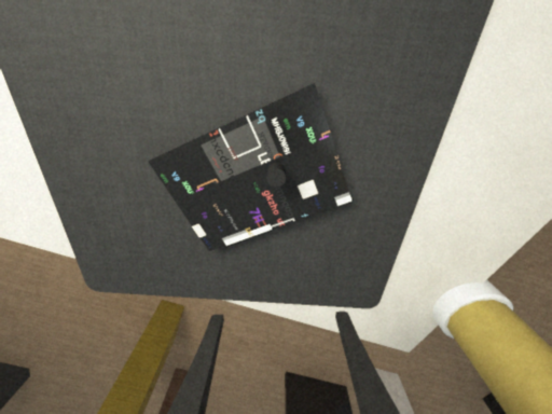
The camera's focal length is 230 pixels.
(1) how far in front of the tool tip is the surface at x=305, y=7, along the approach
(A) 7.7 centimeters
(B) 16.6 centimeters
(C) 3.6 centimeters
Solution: B
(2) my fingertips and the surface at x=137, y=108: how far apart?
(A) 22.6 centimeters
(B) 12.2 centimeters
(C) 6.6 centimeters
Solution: A
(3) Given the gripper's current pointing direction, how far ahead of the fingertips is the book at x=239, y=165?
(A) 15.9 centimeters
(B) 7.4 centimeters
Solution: A
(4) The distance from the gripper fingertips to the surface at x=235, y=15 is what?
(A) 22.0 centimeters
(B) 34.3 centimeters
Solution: A
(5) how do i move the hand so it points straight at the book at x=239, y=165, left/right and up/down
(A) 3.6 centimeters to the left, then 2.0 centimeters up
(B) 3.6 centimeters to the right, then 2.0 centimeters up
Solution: A
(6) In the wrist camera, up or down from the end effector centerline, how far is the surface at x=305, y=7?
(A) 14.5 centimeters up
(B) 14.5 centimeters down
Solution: A
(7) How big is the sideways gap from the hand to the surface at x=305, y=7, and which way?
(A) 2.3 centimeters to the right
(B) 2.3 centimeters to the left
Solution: A
